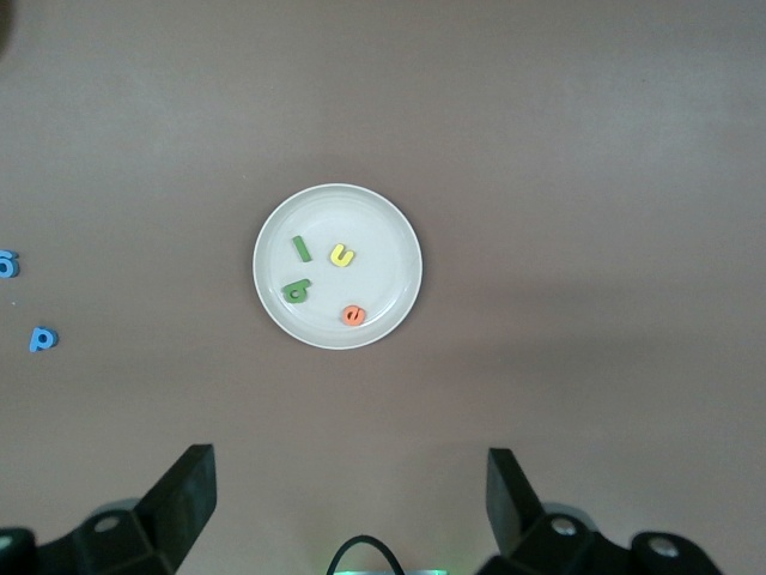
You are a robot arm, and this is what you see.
To center the plate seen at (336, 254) on the tool axis, the gripper moves 4 cm to the left and 6 cm up.
In the pointing direction, the distance still to close between the jaws and the plate is 41 cm.
